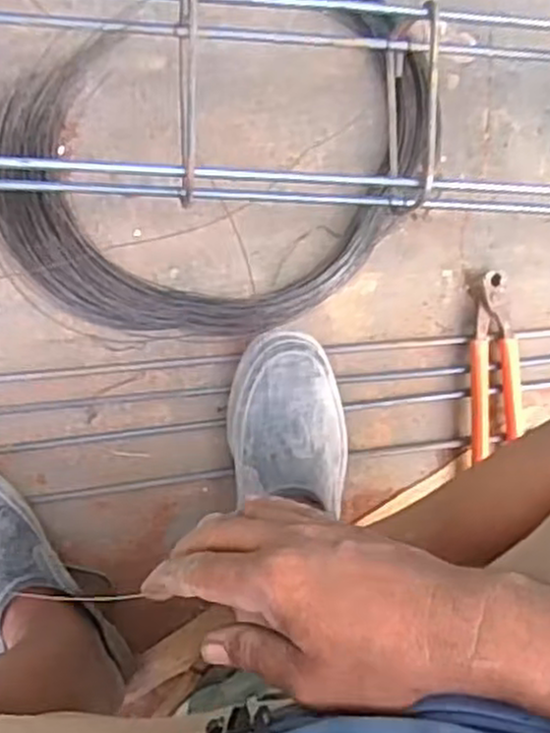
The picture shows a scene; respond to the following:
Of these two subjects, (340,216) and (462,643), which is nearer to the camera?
(462,643)

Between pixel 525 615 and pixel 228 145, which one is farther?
pixel 228 145

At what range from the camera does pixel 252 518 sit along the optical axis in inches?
15.08

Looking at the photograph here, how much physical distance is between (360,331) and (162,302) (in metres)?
0.200

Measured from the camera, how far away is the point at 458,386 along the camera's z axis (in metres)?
0.758

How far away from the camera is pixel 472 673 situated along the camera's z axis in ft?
1.020

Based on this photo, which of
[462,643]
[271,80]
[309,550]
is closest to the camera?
[462,643]

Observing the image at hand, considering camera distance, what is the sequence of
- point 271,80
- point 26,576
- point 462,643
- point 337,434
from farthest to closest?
1. point 271,80
2. point 337,434
3. point 26,576
4. point 462,643

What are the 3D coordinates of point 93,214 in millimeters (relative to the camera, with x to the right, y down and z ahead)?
(-178, -146, 732)

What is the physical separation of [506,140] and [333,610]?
0.609 m

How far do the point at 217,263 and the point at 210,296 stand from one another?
3.4 centimetres

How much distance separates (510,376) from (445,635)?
1.551 feet

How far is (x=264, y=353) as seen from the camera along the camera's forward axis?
677mm

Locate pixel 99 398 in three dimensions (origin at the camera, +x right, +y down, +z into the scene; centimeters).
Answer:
(-17.3, 3.2, 72.3)

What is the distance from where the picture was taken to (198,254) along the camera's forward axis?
2.458 ft

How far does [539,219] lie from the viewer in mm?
790

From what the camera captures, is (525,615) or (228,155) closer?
(525,615)

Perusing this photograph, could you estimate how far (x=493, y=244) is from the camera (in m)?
0.782

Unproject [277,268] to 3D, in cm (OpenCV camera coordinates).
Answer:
(0.1, -9.5, 75.2)

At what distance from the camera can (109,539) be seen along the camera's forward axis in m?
0.708

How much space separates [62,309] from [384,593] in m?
0.499

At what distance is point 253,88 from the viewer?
766 mm

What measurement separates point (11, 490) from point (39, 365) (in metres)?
0.126
